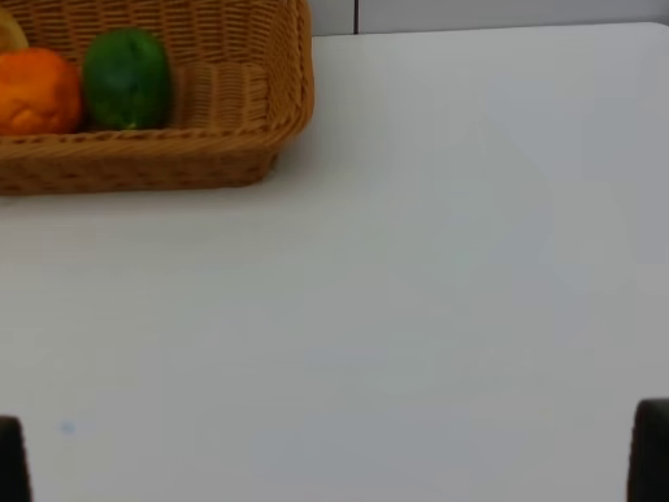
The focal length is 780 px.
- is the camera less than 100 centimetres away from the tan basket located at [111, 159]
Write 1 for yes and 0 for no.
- 1
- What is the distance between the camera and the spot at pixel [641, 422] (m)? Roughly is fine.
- Maybe 0.12 metres.
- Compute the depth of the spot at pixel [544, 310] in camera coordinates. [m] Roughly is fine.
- Close to 0.47 metres.
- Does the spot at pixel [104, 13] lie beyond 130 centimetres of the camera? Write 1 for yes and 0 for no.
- 0
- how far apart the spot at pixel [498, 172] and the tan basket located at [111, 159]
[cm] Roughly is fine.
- About 27 centimetres apart.
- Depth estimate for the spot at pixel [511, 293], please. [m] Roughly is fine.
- I'd estimate 0.48 metres.
